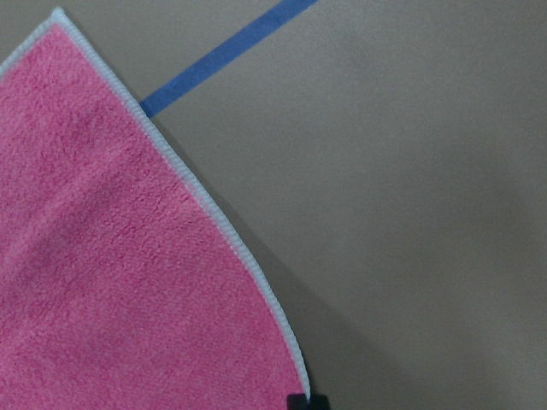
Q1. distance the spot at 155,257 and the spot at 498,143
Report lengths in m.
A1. 0.163 metres

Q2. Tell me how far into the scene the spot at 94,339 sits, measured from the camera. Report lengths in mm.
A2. 195 millimetres

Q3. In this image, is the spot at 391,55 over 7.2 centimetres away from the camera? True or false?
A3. true

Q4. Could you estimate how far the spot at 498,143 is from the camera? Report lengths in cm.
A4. 16.7 centimetres

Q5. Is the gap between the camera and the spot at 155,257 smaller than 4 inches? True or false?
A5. false

